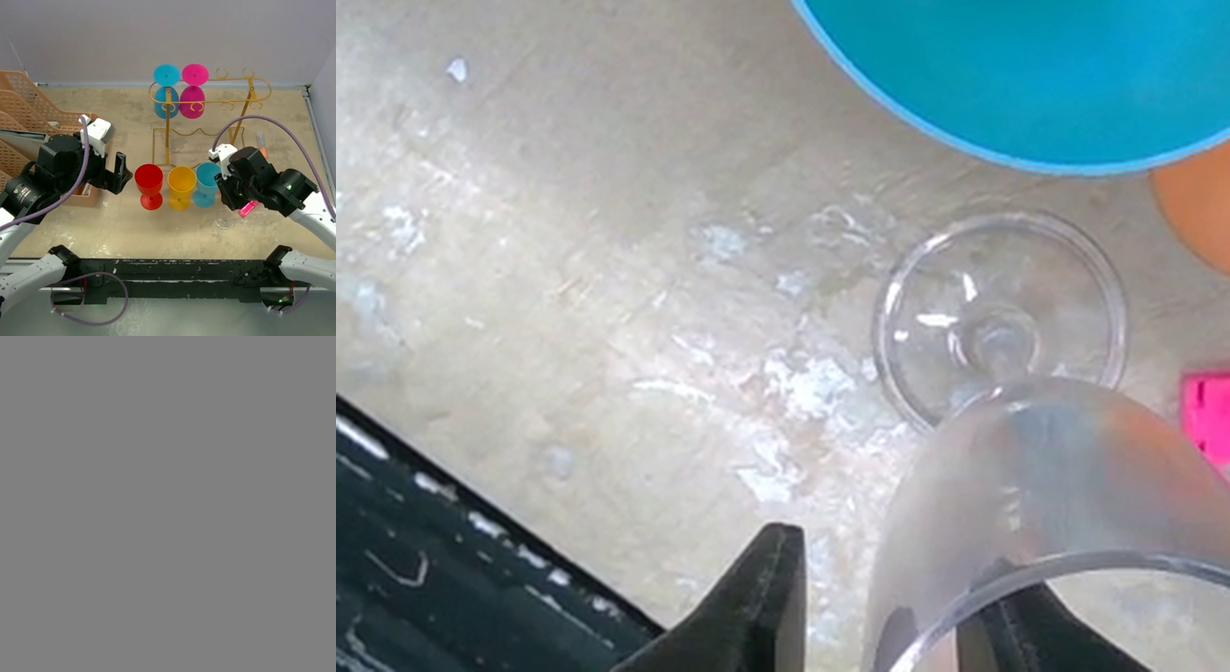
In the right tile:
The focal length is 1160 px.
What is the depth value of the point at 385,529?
344 mm, roughly.

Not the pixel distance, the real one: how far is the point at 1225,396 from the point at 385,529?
roughly 242 mm

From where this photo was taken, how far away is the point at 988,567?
That's 114 mm.

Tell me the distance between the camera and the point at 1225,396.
304 mm or so.

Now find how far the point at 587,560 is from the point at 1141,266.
180 mm

